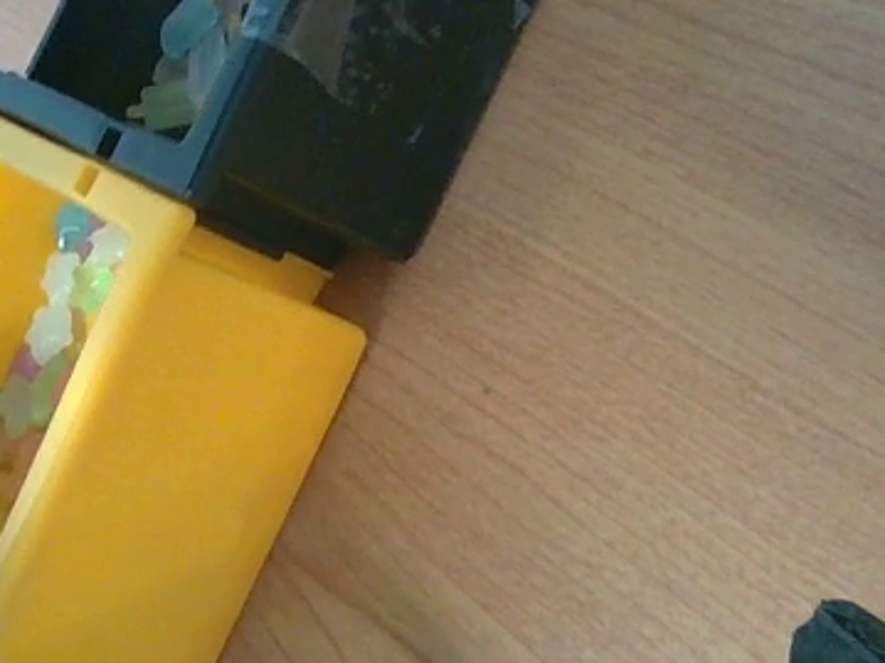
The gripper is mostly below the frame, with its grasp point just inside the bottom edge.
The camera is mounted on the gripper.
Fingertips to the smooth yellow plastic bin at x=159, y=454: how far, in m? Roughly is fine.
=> 0.12 metres
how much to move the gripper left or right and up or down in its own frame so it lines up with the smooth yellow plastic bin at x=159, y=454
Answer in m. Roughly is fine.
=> left 0.04 metres, then down 0.05 metres
